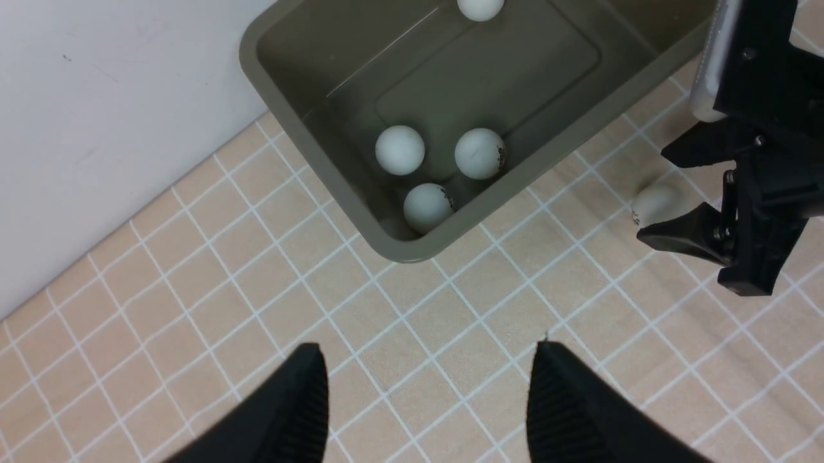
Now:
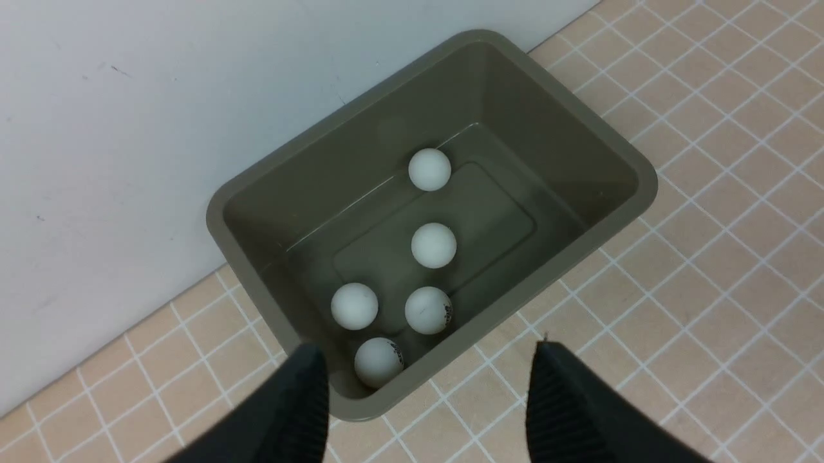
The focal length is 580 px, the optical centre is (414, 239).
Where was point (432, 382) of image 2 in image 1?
[483, 227]
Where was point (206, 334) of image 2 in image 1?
[252, 184]
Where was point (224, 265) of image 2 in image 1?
[265, 113]
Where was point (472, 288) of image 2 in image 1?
[527, 129]
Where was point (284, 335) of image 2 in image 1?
[333, 183]
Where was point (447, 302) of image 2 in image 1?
[500, 144]
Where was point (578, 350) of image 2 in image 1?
[642, 191]
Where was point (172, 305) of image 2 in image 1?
[216, 156]
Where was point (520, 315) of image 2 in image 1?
[578, 155]
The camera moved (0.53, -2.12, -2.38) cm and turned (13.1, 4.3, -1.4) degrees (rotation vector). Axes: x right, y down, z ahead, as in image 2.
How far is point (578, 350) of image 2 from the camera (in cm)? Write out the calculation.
Same point in image 1: (642, 191)
Lens distortion: small
Corrected for the turn = (642, 191) rotated by (-13.1, -4.3, 1.4) degrees = (594, 329)
Disparity in y = 329 - 350 = -21 px
Pixels from centre = 329 - 239 = 90 px
Depth = (focal length * move down - pixels from centre * move ahead) / disparity = (580 * (-2.12) - 90 * (-2.38)) / (-21) = (-1229.6 - (-214.2)) / (-21) = -1015.4 / (-21) = 48.4 cm
